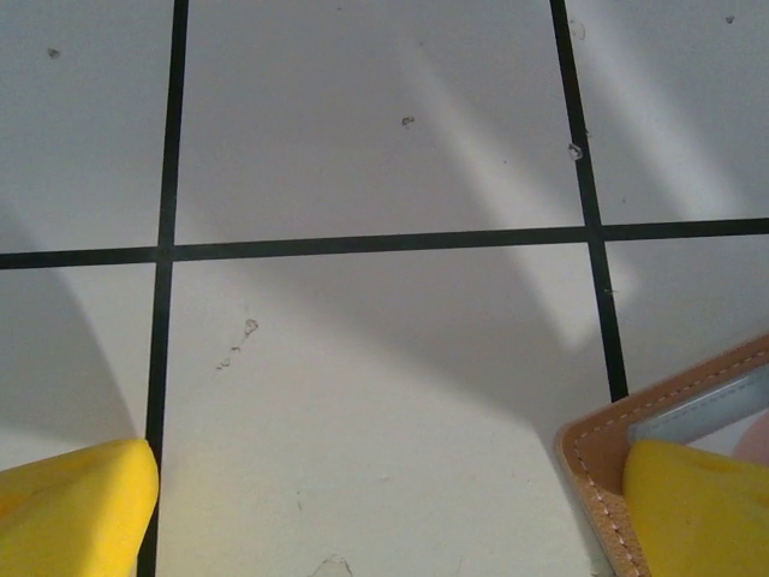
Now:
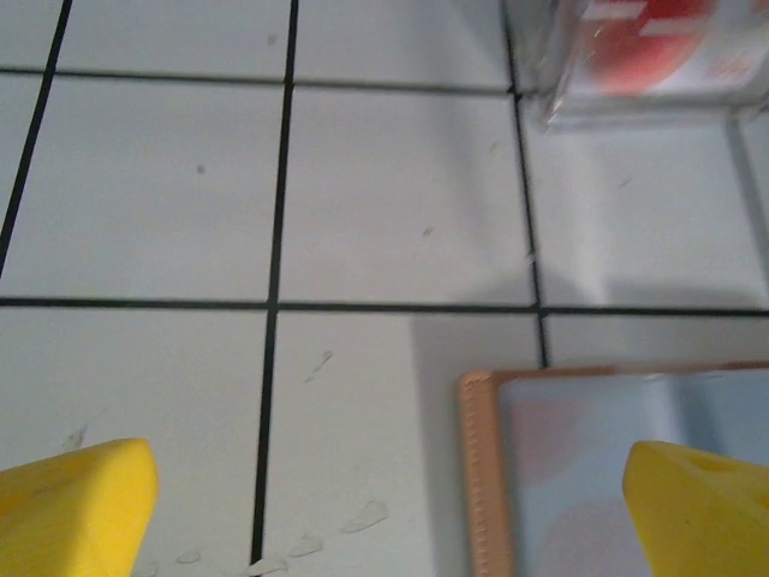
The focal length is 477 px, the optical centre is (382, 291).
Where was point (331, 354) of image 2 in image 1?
[257, 322]
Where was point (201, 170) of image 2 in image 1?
[55, 52]
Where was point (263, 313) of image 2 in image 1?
[150, 264]
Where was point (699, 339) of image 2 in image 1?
out of view
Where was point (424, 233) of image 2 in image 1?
[402, 124]
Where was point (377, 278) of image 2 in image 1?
[329, 198]
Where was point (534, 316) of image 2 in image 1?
[584, 245]
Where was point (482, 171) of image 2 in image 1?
[491, 22]
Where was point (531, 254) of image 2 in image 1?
[576, 145]
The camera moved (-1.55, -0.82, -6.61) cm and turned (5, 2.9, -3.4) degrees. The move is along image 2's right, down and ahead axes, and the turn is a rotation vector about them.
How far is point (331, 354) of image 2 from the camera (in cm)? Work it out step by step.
Same point in image 1: (257, 322)
Lens distortion: small
Without the rotation = (257, 322) rotated by (-5, -2.9, 3.4) degrees = (227, 356)
Shift in x = 227 - 331 = -104 px
Pixels from centre = 227 - 382 = -155 px
Depth = (focal length * move right - pixels from centre * move ahead) / shift = (477 * (-1.55) - (-155) * (-6.61)) / (-104) = (-739.35 - 1024.55) / (-104) = -1763.9 / (-104) = 17.0 cm
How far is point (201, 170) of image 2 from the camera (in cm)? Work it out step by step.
Same point in image 1: (55, 52)
Lens distortion: small
Without the rotation = (55, 52) rotated by (-5, -2.9, 3.4) degrees = (46, 75)
Shift in x = 46 - 201 = -155 px
Pixels from centre = 46 - 382 = -336 px
Depth = (focal length * move right - pixels from centre * move ahead) / shift = (477 * (-1.55) - (-336) * (-6.61)) / (-155) = (-739.35 - 2220.96) / (-155) = -2960.31 / (-155) = 19.1 cm
